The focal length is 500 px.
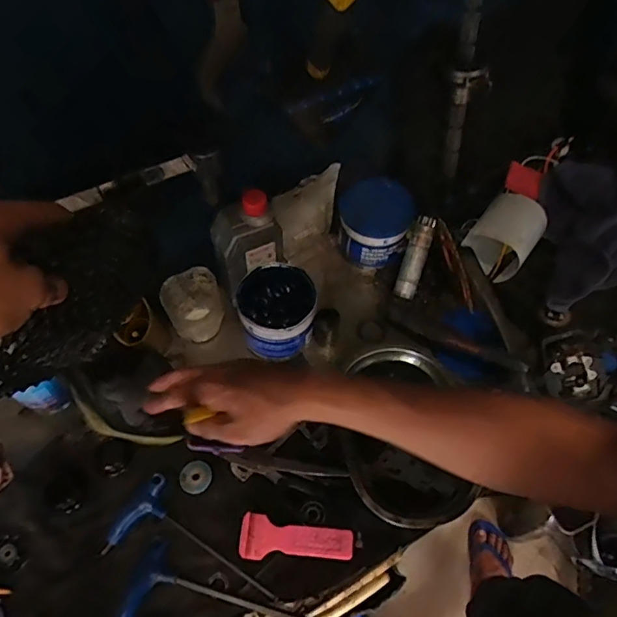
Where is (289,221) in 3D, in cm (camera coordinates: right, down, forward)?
(-2.7, -12.9, 73.9)

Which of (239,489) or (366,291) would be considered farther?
(366,291)

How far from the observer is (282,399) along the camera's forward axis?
16.40 inches

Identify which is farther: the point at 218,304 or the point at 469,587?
the point at 469,587

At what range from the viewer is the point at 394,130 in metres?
0.66

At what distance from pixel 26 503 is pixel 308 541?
328 mm

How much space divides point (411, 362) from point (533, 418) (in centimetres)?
27.4

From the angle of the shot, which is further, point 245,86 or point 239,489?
point 239,489

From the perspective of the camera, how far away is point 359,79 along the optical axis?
52.2 cm

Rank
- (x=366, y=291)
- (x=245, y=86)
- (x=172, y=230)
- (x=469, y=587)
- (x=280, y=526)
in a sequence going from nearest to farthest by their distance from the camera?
(x=245, y=86)
(x=280, y=526)
(x=172, y=230)
(x=366, y=291)
(x=469, y=587)

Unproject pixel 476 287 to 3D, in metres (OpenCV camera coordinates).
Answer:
(0.218, -0.027, 0.645)

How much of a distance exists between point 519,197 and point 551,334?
0.650 ft

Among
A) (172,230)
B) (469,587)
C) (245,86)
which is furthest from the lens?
(469,587)

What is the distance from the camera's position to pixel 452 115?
632mm

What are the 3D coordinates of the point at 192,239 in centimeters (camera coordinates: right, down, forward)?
(-15.7, -9.3, 67.5)

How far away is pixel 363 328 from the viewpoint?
0.71 meters

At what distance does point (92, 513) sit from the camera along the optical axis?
575mm

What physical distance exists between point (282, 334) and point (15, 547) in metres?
0.38

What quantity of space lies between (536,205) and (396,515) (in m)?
0.45

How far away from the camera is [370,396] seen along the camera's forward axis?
0.41 metres

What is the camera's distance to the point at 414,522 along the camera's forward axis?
54.0cm

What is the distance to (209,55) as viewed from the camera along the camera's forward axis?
1.514 feet

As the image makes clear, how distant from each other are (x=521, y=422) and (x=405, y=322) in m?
0.29
